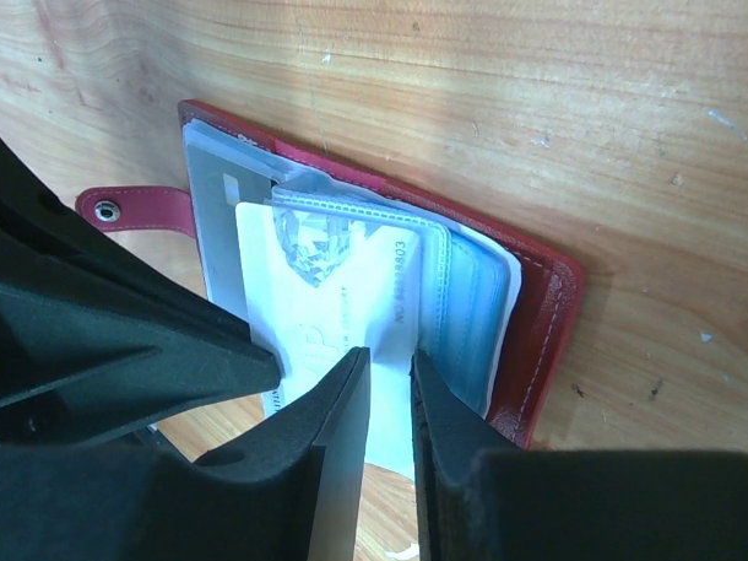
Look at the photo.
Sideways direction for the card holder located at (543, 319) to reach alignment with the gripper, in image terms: left.
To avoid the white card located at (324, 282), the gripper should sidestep right.
